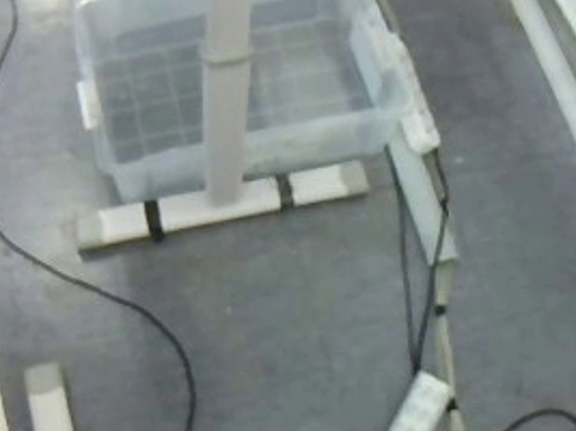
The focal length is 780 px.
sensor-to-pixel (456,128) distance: 1.5m.
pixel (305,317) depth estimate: 1.3m.
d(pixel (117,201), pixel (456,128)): 0.6m.
